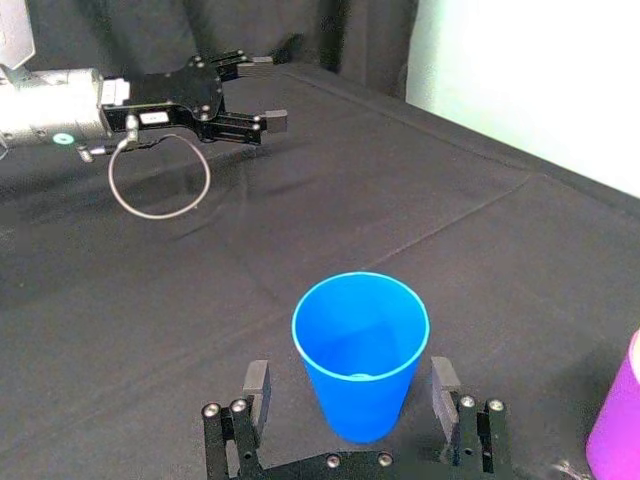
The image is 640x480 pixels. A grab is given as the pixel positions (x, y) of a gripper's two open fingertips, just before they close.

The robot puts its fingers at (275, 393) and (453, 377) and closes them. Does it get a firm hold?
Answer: Yes

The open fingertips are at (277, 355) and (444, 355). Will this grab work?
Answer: Yes

